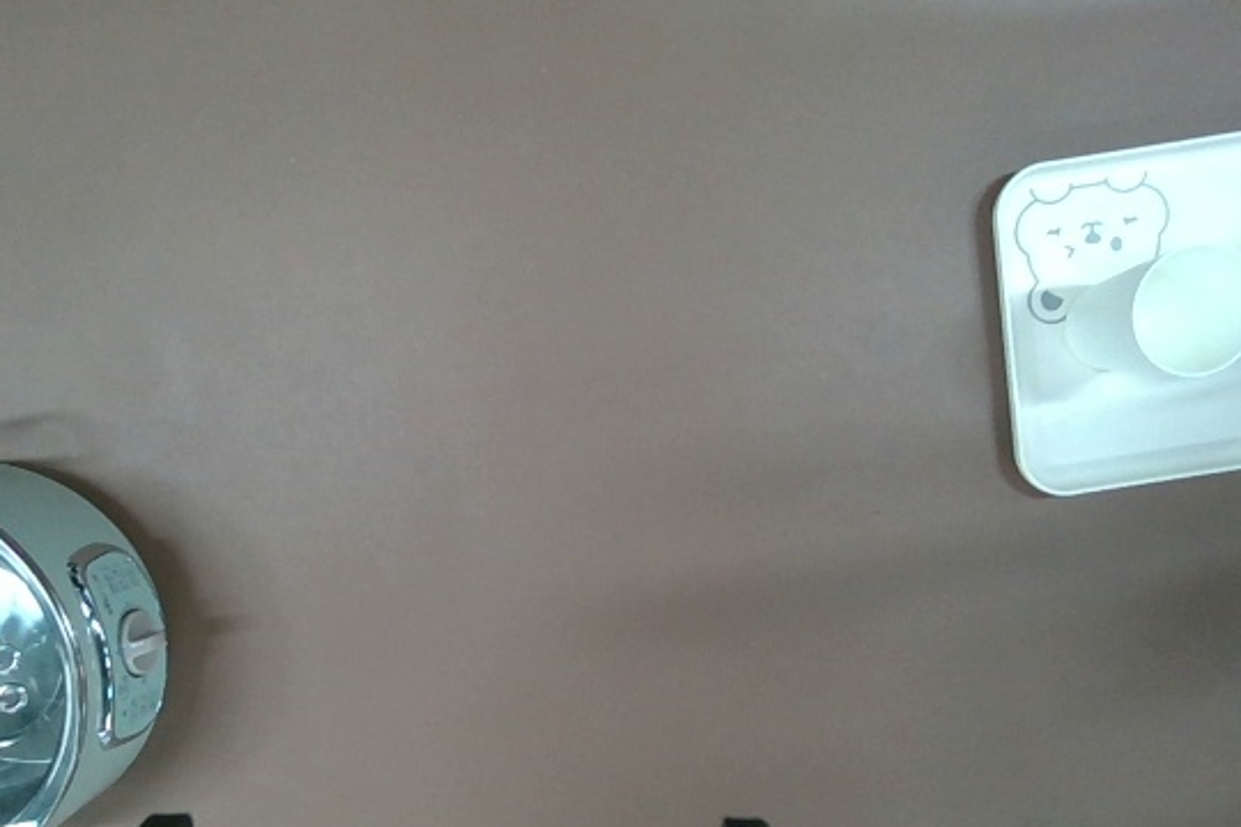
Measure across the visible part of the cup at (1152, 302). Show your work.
Physical size ~ 6.5 cm
Endpoints: (1152, 263), (1152, 375)
Size in pixels = 375 - 263 = 112 px
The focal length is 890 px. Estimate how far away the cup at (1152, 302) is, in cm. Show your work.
Distance = focal length * physical size / size in pixels = 890 * 6.5 / 112 = 51.7 cm
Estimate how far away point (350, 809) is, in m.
0.639
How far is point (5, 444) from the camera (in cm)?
61.2
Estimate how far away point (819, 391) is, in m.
0.607
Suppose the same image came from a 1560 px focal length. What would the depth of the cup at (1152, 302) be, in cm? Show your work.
Distance = focal length * physical size / size in pixels = 1560 * 6.5 / 112 = 90.5 cm
